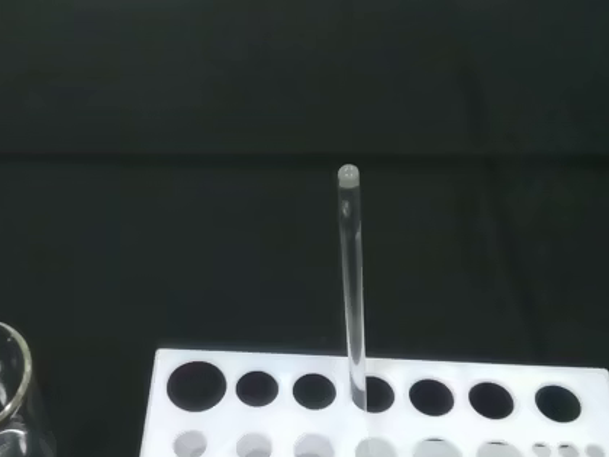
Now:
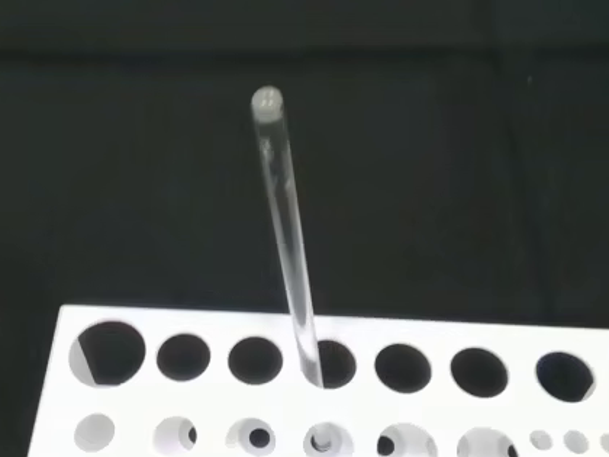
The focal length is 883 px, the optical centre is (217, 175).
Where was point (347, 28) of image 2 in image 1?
[365, 136]
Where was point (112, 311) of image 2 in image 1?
[198, 353]
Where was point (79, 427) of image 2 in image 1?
[177, 441]
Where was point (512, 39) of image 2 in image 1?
[504, 147]
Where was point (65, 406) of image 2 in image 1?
[167, 425]
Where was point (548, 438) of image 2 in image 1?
[547, 449]
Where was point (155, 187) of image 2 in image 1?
[211, 265]
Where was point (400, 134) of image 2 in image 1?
[414, 222]
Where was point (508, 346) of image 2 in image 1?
[512, 380]
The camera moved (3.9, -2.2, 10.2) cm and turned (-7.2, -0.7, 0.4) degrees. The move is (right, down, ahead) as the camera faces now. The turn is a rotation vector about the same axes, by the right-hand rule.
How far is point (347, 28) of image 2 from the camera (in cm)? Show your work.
Same point in image 1: (365, 136)
Lens distortion: small
Without the rotation = (365, 136) rotated by (7.2, 0.7, -0.4) degrees = (378, 22)
Disparity in x = 378 - 347 = 31 px
Pixels from centre = 378 - 217 = 161 px
Depth = (focal length · move right - pixels from centre · move ahead) / disparity = (883 · 3.9 - 161 · 10.2) / 31 = (3443.7 - 1642.2) / 31 = 1801.5 / 31 = 58.1 cm
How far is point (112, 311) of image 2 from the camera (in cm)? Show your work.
Same point in image 1: (198, 353)
Lens distortion: small
Without the rotation = (198, 353) rotated by (7.2, 0.7, -0.4) degrees = (210, 240)
Disparity in x = 210 - 112 = 98 px
Pixels from centre = 210 - 217 = -7 px
Depth = (focal length · move right - pixels from centre · move ahead) / disparity = (883 · 3.9 - (-7) · 10.2) / 98 = (3443.7 - (-71.4)) / 98 = 3515.1 / 98 = 35.9 cm
